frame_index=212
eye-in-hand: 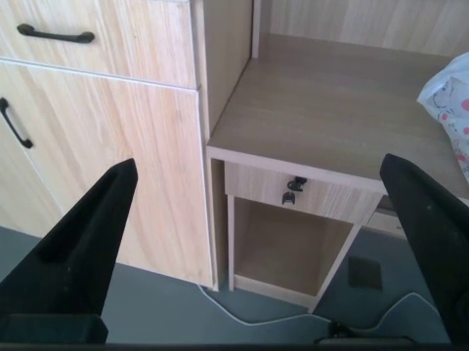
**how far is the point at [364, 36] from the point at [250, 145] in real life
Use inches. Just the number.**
17.6

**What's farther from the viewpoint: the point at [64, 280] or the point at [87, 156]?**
point at [87, 156]

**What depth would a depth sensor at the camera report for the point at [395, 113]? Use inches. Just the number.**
24.4

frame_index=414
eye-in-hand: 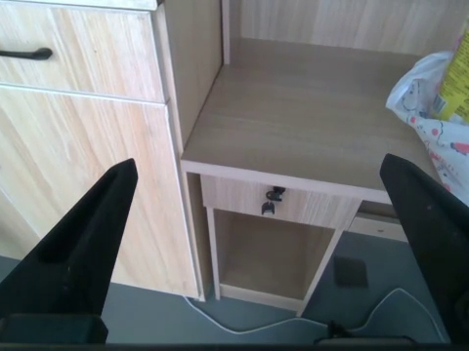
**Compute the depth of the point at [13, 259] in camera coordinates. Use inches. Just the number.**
43.7

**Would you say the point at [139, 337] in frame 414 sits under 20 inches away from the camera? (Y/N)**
N

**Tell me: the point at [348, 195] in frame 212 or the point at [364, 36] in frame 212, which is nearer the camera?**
point at [348, 195] in frame 212

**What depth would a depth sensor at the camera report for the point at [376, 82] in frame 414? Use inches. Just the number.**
27.1

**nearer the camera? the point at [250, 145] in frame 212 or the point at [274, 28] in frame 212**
point at [250, 145] in frame 212

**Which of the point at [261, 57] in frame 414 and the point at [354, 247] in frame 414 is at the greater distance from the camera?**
point at [354, 247] in frame 414

